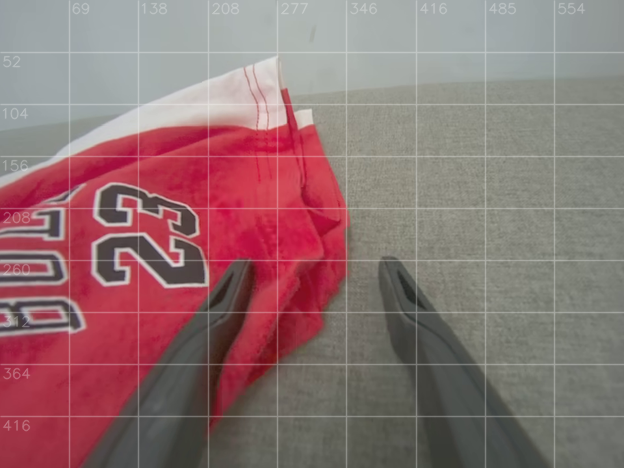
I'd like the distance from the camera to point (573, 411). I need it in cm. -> Around 7.0 centimeters.
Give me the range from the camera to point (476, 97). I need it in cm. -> Around 17.9 centimeters.
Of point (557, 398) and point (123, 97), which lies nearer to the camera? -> Point (557, 398).
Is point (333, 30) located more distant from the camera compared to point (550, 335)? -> Yes.
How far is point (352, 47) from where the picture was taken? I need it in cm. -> Around 32.8 centimeters.
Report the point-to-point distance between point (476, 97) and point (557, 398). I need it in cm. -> Around 16.3 centimeters.
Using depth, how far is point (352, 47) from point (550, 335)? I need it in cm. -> Around 33.2 centimeters.
